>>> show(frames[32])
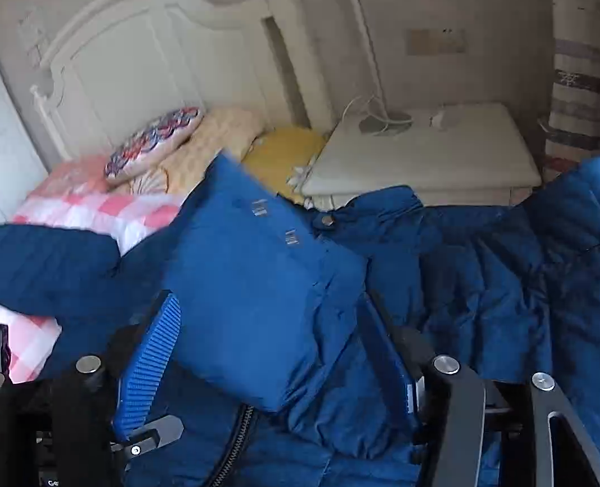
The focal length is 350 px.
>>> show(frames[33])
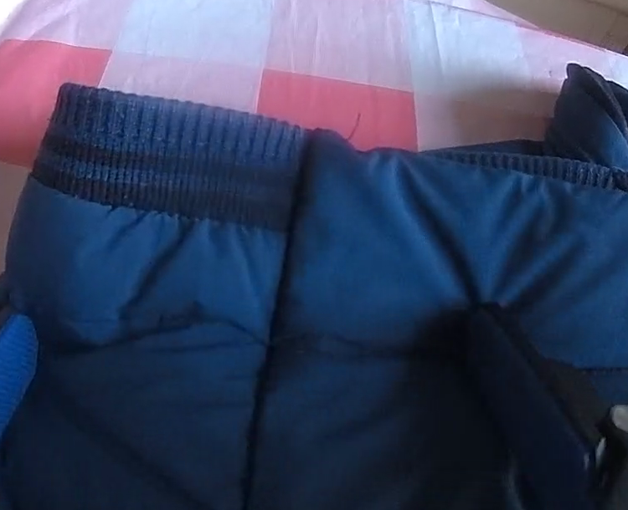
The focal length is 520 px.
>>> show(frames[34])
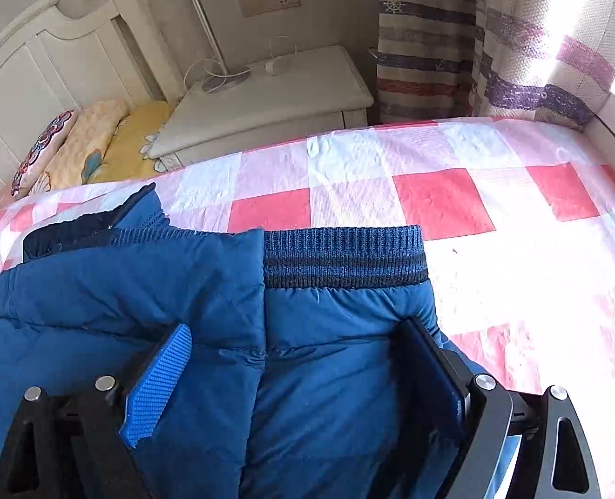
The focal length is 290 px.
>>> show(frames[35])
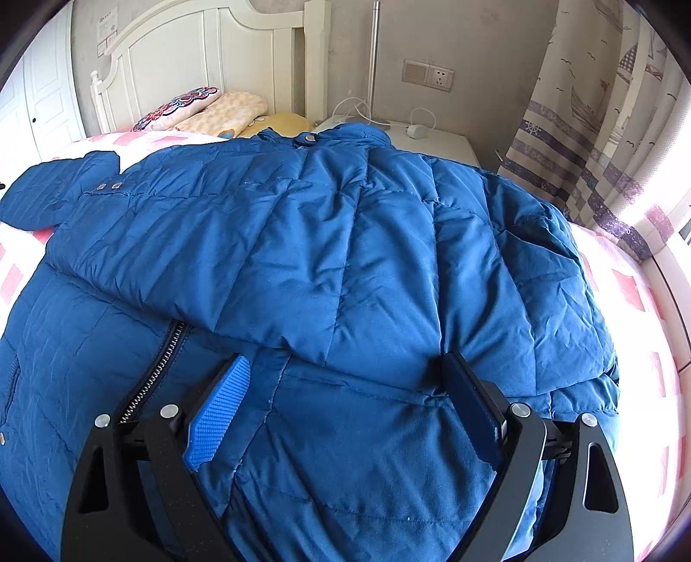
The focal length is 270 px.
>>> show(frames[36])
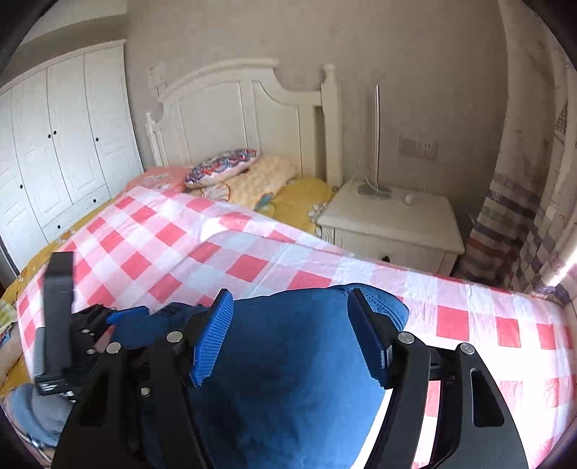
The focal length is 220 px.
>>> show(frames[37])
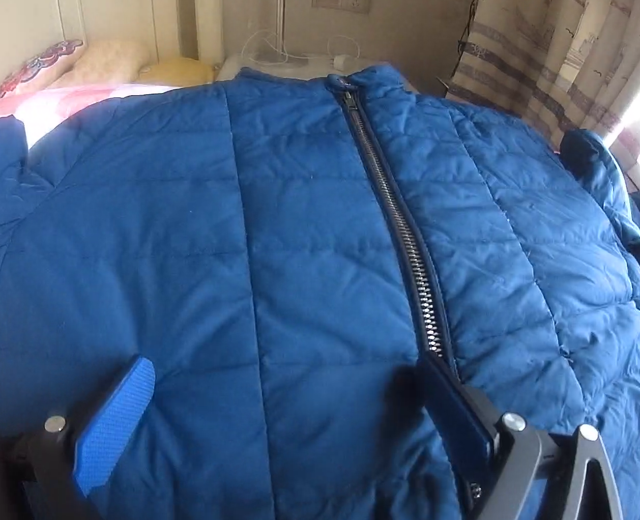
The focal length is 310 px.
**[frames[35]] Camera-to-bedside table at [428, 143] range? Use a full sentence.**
The distance between the lens and the bedside table at [428, 143] is 0.682 meters.

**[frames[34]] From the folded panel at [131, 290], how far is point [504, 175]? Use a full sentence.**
The direct distance between the folded panel at [131, 290] and point [504, 175] works out to 0.233 meters.

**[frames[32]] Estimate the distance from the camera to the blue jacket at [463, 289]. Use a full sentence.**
The estimated depth of the blue jacket at [463, 289] from the camera is 0.239 meters.

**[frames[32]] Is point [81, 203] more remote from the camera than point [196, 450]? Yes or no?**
yes

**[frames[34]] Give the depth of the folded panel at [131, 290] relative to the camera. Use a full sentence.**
Relative to the camera, the folded panel at [131, 290] sits at a depth of 0.108 meters.

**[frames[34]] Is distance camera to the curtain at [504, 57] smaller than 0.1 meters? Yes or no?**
no

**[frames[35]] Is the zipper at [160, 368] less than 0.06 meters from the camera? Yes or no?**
no

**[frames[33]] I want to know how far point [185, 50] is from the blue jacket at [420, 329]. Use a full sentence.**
From point [185, 50] to the blue jacket at [420, 329] it is 0.129 meters.

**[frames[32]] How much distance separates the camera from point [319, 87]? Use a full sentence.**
Measured from the camera, point [319, 87] is 0.927 meters away.

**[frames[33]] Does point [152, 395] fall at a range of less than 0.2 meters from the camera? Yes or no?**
yes

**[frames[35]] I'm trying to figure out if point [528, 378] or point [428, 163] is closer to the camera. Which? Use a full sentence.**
Depth-wise, of point [528, 378] and point [428, 163], the nearer is point [528, 378].

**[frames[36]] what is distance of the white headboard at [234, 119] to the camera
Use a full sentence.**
Along the camera's viewing axis, the white headboard at [234, 119] is 1.087 meters out.

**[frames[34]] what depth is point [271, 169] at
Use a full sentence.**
The camera depth at point [271, 169] is 0.206 meters.

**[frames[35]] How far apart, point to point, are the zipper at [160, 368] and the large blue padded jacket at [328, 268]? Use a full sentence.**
A straight line from the zipper at [160, 368] to the large blue padded jacket at [328, 268] would be 0.097 meters long.

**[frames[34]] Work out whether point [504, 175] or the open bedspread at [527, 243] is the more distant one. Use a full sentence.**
Checking point [504, 175] against the open bedspread at [527, 243], the farther from the camera turns out to be point [504, 175].

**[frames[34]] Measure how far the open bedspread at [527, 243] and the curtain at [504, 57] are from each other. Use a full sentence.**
The distance from the open bedspread at [527, 243] to the curtain at [504, 57] is 0.157 meters.

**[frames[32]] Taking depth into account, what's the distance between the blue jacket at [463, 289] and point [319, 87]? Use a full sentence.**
Point [319, 87] lies at a distance from the blue jacket at [463, 289] of about 0.844 meters.

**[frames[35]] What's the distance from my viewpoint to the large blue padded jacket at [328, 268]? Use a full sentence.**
The image puts the large blue padded jacket at [328, 268] at a depth of 0.122 meters.

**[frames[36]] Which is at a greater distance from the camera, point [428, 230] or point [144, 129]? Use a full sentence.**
Looking at point [428, 230] and point [144, 129], the one further back is point [144, 129].

